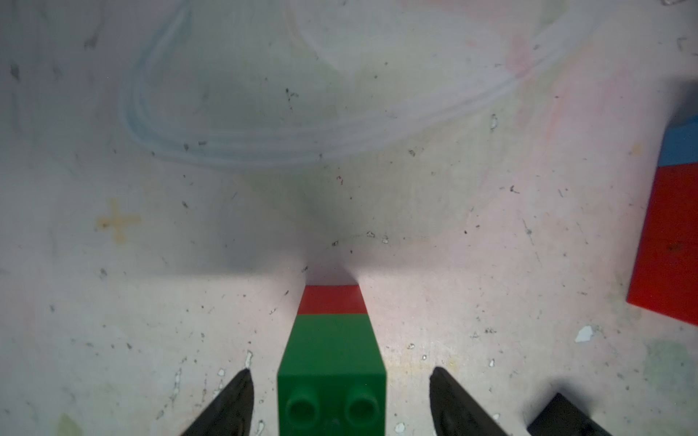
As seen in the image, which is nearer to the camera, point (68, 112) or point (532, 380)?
point (68, 112)

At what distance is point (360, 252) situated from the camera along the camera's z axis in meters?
0.142

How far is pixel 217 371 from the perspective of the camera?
0.150m

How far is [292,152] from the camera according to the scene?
0.443 feet

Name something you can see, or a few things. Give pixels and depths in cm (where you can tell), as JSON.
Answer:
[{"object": "green brick", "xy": [332, 359], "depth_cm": 7.6}, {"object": "small red brick", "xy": [332, 300]}]

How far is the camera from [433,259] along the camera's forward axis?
0.144 metres

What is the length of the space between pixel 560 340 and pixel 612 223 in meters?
0.072

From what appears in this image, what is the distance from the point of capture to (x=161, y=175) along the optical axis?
135 mm

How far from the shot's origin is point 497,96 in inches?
5.26

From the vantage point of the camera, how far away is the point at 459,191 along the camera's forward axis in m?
0.139

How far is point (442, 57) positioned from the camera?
13.1cm

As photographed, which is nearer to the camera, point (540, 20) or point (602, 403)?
point (540, 20)

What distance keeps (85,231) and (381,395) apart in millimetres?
176

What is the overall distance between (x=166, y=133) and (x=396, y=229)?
5.34 inches

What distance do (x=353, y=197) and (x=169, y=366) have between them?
0.479 feet

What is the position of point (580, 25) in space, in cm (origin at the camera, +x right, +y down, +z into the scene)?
(12.7, -10.3, 13.0)

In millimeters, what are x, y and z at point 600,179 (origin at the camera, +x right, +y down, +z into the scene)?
(148, -29, 140)
